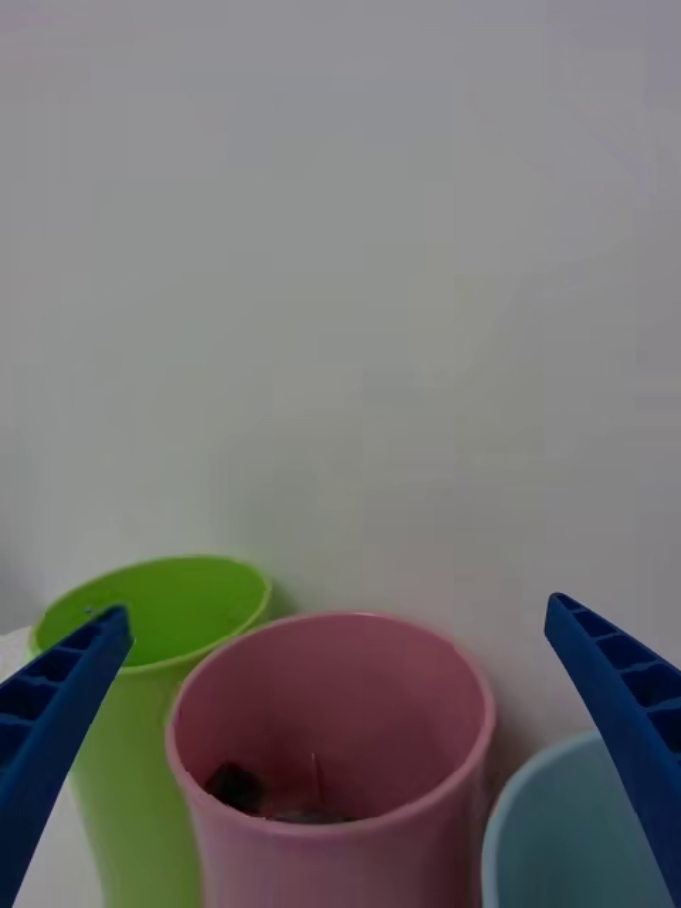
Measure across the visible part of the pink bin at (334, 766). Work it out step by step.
Actual size ≈ 14.2 cm
Edges: (168, 761), (484, 761)
Size in pixels = 484 − 168 = 316 px
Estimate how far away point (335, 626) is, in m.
0.361
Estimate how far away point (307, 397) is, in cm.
38.5
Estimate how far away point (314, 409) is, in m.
0.383
